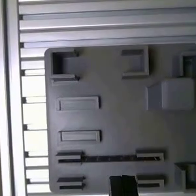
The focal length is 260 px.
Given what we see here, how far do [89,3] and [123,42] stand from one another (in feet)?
0.24

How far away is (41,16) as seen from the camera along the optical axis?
1.253ft

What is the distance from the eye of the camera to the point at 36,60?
1.237 ft

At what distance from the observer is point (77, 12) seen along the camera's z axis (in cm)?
37.8

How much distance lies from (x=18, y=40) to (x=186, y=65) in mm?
239

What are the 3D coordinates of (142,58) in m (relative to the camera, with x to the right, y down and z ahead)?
(0.058, -0.052, 0.345)

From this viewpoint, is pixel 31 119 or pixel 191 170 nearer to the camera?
pixel 191 170

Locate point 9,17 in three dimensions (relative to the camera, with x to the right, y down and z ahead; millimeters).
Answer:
(-128, -117, 383)

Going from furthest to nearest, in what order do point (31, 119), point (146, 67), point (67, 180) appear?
point (31, 119) > point (67, 180) > point (146, 67)

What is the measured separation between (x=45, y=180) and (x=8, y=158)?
2.45 inches

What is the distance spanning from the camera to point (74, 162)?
0.34 metres

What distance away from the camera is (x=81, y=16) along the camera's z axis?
14.88 inches

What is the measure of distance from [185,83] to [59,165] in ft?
0.71

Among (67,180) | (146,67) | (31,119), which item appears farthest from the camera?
(31,119)

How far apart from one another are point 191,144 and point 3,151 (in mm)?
270

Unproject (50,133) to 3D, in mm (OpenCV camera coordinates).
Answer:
(-67, 50, 362)

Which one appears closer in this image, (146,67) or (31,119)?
(146,67)

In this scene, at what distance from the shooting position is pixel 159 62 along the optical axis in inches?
14.26

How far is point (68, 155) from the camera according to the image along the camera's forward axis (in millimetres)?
346

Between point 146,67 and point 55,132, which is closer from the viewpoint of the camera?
point 146,67

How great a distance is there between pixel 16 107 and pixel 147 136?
0.19 metres

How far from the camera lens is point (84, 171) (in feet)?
1.18

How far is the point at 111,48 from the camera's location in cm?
36.5
